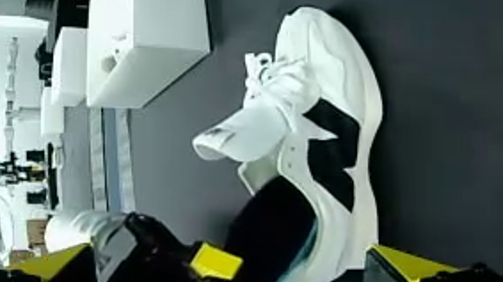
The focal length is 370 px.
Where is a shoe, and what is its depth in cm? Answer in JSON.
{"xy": [304, 126], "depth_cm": 33.3}
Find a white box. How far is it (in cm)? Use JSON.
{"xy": [146, 34], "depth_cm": 57.1}
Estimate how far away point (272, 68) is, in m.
0.370
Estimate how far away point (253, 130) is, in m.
0.322
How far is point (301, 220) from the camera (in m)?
0.313
